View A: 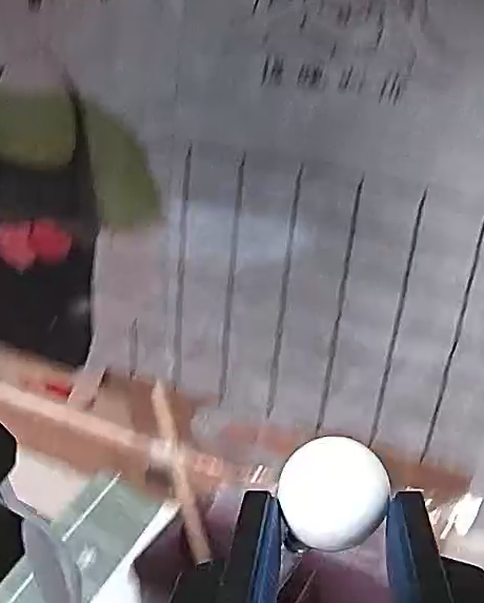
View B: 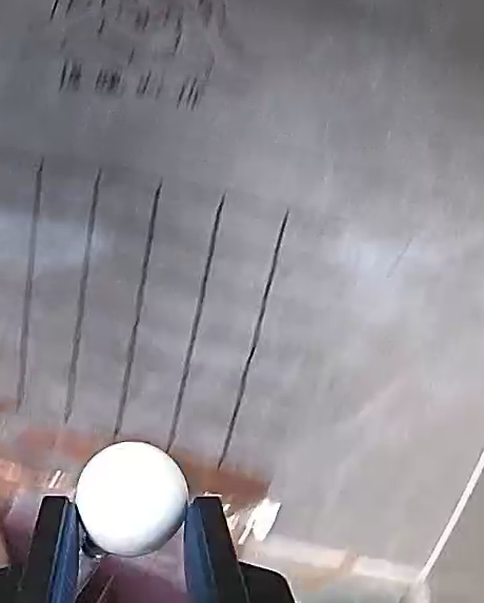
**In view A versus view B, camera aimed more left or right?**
left

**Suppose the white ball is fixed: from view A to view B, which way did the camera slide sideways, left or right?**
right

